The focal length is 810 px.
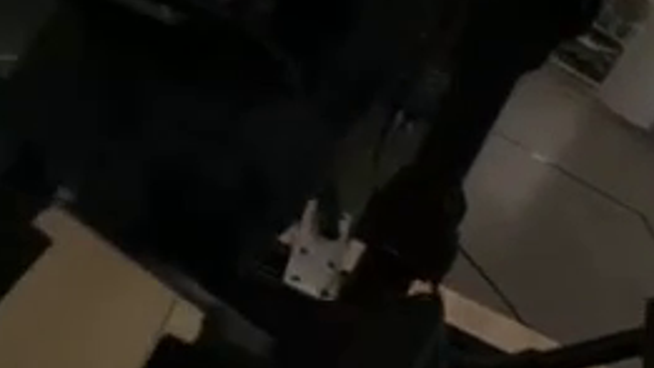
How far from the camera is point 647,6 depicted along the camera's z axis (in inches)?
202.76

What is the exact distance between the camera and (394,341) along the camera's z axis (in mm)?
88

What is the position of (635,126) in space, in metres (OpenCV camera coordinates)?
(2.157, -0.408, 5.432)

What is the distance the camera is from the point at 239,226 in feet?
0.800

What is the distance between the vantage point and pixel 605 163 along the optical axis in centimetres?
498.7

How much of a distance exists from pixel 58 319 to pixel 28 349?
0.027 metres

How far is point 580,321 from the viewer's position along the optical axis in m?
3.250

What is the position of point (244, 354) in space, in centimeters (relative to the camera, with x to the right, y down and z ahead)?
(-2.2, 4.8, 23.7)

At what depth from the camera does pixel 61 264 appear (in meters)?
0.426

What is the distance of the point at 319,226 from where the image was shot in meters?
0.875

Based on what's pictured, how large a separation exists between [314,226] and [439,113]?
27.3 cm

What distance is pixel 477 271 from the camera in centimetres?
321.8

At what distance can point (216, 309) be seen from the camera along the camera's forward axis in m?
0.247

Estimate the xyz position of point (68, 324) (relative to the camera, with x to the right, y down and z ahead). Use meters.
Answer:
(-0.113, 0.063, 0.391)
